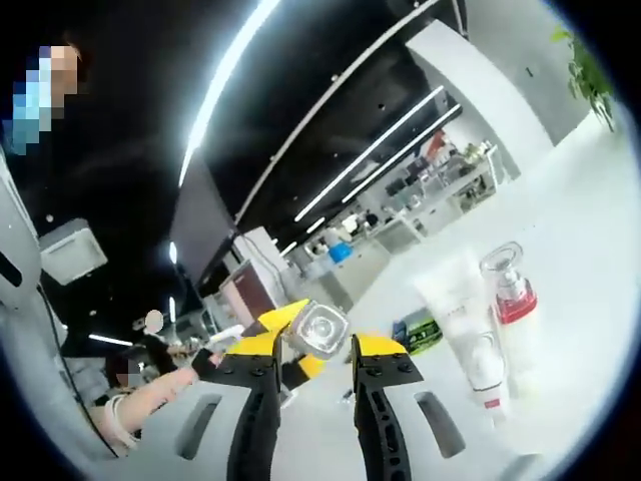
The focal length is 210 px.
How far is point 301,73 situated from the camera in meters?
1.916

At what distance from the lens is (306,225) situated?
20.089ft

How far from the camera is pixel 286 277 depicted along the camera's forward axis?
4.206 meters

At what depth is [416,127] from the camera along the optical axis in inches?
178.43

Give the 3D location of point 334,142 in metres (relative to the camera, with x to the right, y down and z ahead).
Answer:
(0.328, -1.891, 3.750)

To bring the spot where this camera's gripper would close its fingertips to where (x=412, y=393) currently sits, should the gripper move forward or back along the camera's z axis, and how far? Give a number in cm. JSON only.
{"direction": "back", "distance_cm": 7.5}

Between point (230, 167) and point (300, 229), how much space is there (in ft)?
11.114

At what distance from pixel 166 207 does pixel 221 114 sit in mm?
1537

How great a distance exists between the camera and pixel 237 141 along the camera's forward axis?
2.478 metres

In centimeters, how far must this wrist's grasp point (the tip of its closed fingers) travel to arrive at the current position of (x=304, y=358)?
6.8

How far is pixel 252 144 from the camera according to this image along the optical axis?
2.692 m

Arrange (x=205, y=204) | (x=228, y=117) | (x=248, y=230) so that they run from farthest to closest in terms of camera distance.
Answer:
(x=248, y=230) > (x=228, y=117) > (x=205, y=204)

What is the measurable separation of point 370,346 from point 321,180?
5.000 metres

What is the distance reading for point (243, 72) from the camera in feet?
5.141

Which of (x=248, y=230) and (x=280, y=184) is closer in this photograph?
(x=280, y=184)

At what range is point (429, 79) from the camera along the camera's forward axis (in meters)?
2.862

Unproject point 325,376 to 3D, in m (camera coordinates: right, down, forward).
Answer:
(0.020, 0.324, 0.438)

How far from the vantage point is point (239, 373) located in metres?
0.069

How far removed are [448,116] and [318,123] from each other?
149.75 inches

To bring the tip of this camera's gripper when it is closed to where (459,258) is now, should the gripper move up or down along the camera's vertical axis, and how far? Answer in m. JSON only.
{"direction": "up", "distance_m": 0.043}

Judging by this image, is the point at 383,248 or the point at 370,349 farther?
the point at 383,248

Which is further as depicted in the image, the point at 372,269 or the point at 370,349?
the point at 372,269

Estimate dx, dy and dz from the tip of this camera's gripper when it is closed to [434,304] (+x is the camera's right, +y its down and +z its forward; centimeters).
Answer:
(8.6, -0.4, 2.4)

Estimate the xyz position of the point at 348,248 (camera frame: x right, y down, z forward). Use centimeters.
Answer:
(48.3, 9.8, 327.7)

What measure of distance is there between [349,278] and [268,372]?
303.0 centimetres

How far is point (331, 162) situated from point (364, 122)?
1171 millimetres

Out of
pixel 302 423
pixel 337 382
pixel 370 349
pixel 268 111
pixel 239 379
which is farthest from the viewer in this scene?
pixel 268 111
